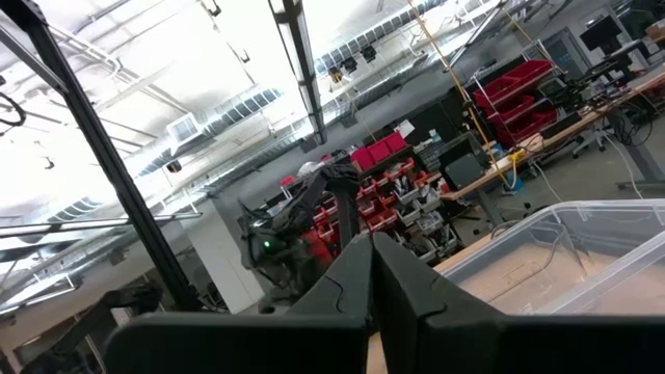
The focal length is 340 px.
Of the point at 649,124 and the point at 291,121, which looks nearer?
the point at 649,124

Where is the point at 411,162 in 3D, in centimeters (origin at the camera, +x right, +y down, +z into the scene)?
(60.8, -22.4, 266.0)

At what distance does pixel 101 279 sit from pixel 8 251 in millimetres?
1091

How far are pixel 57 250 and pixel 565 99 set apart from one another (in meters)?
6.510

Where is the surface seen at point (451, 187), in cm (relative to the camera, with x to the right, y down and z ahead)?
(92.6, -2.8, 267.5)

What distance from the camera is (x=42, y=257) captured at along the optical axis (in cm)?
450.9

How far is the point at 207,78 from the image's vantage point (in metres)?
3.473

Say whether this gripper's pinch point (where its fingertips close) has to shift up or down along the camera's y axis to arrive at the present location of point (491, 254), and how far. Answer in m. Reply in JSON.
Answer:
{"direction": "down", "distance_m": 0.058}

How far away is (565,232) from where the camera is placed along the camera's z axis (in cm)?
40.3

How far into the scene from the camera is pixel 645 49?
3.900 m

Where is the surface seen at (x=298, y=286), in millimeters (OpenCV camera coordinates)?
(-63, 168, 597)

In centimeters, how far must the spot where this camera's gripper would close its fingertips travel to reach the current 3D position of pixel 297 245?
54.7

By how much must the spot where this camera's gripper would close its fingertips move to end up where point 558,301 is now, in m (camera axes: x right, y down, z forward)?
(0.146, 0.059, 0.126)

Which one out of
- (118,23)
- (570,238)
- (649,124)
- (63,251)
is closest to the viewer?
(570,238)

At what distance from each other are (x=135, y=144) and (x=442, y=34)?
4.239 m

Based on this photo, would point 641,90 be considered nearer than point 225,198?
Yes

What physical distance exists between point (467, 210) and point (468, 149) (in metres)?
1.681

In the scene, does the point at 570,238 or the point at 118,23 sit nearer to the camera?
the point at 570,238

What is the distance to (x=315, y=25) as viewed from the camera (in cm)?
346.4

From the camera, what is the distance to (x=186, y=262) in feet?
16.698

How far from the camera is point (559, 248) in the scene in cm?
40.6

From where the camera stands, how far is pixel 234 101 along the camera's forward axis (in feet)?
12.780

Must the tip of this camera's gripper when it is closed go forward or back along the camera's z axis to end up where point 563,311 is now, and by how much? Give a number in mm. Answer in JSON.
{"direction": "forward", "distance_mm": 120}

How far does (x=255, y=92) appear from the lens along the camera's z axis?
389.4cm

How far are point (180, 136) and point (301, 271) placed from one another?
149.43 inches

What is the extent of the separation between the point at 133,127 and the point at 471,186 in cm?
342.3

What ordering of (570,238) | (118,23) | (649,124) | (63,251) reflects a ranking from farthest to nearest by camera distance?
(63,251), (649,124), (118,23), (570,238)
